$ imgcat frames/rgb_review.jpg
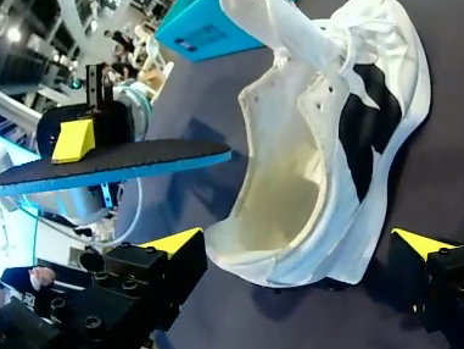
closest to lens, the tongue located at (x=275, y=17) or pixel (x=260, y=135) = tongue located at (x=275, y=17)
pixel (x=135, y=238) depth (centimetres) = 66.5
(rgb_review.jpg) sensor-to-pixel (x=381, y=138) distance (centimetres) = 15.4
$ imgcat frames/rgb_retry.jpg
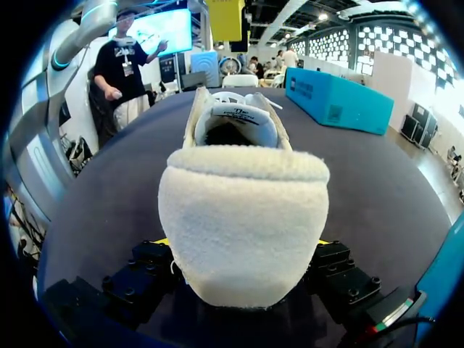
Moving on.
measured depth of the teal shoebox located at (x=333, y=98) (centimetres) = 29.1
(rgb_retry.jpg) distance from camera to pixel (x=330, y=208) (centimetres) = 16.1
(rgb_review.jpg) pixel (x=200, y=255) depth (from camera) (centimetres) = 11.2
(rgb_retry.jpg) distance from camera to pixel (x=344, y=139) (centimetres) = 29.3
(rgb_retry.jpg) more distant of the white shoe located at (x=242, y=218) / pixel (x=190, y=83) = pixel (x=190, y=83)
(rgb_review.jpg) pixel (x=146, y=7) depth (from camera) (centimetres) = 572.8
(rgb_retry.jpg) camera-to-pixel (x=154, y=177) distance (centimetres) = 20.6
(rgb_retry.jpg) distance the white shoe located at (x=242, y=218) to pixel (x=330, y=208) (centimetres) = 15.6
